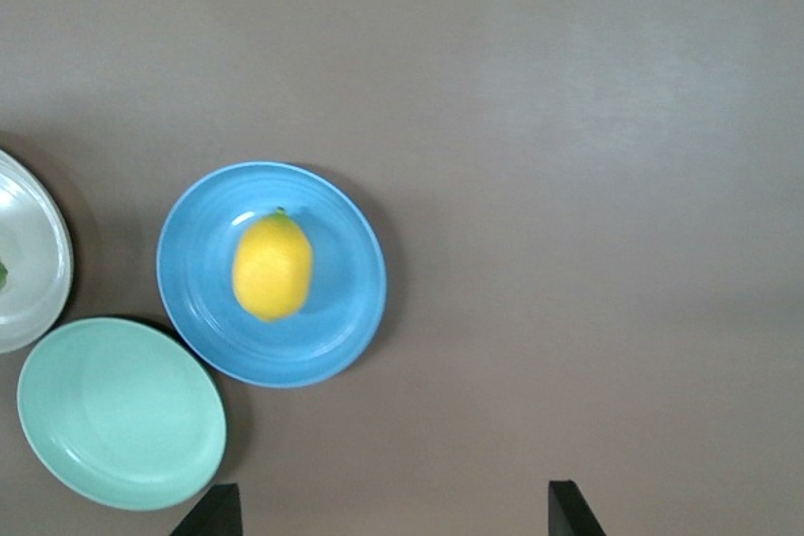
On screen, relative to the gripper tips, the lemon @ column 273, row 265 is higher.
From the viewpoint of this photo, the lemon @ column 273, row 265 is 40.2 centimeters away.
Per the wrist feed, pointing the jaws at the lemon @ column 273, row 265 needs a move up.
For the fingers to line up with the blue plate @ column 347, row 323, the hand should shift 5.8 centimeters to the left.
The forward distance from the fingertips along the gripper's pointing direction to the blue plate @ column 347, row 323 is 29.7 centimeters.
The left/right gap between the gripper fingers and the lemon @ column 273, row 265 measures 10.7 centimeters to the left.
